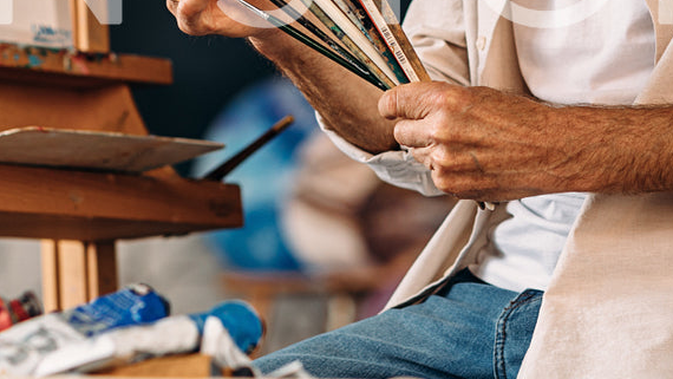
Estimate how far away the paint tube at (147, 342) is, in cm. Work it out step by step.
Edge pixels: (32, 374), (260, 321)
Physical size ~ 15.9 cm
Size in the image = sqrt((260 - 32)**2 + (374 - 321)**2) = 234 px
Focal length ~ 4080 px
Depth = focal length * physical size / size in the image = 4080 * 15.9 / 234 = 277.2 cm
